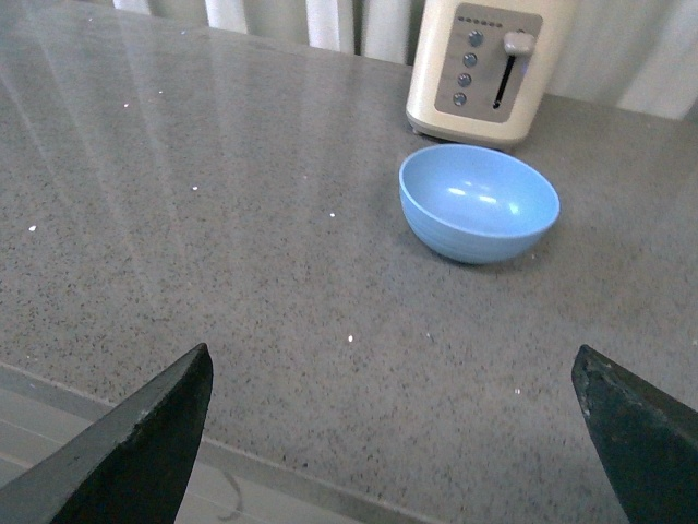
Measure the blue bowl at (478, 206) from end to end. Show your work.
Real span ≈ 13.3 cm
Opposite edges: (401, 204), (558, 204)
Apparent span = 558 - 401 = 157 px
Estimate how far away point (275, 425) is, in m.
0.25
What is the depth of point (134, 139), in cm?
45.6
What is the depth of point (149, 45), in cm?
64.1
